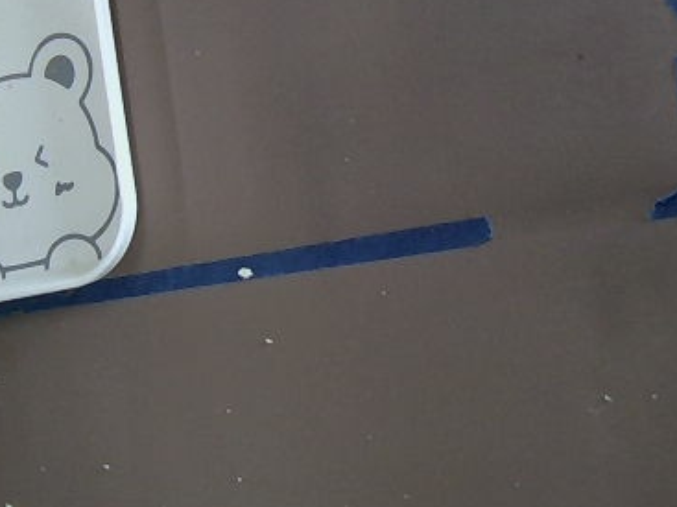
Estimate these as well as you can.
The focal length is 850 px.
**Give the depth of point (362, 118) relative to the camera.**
31.5 centimetres

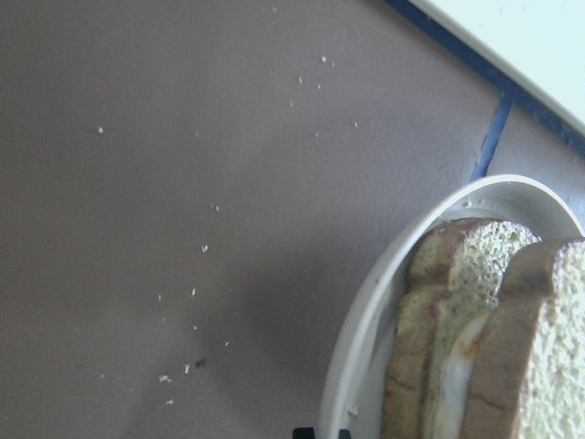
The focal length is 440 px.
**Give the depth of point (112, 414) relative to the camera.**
19.1 centimetres

